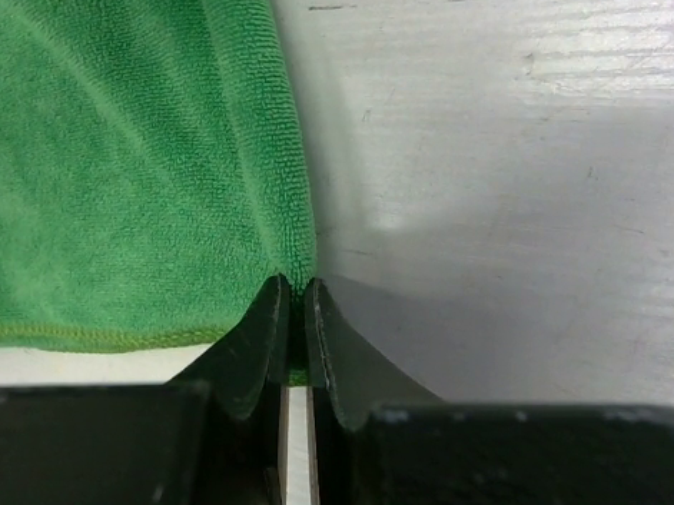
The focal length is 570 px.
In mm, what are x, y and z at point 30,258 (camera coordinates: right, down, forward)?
(-114, 2, 202)

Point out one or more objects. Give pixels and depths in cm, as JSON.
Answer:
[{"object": "green towel", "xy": [50, 130], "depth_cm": 18.5}]

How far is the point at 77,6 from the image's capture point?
0.534 ft

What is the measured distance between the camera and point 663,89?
0.115m

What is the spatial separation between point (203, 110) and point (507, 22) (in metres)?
0.083

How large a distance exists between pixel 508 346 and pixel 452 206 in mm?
36

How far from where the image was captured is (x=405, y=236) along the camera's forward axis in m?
0.144

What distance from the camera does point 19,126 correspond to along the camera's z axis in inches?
7.51

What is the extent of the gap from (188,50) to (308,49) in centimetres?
3.6

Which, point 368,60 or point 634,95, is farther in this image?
point 368,60

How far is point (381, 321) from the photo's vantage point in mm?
152

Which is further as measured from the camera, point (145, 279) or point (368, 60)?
point (145, 279)

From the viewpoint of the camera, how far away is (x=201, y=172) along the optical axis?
16.0 centimetres

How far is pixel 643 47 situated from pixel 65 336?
0.198 meters

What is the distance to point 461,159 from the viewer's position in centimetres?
13.4

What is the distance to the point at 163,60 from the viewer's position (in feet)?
0.520

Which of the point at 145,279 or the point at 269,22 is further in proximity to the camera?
the point at 145,279

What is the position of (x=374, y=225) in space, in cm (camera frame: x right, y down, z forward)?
(0.9, -0.7, 14.7)
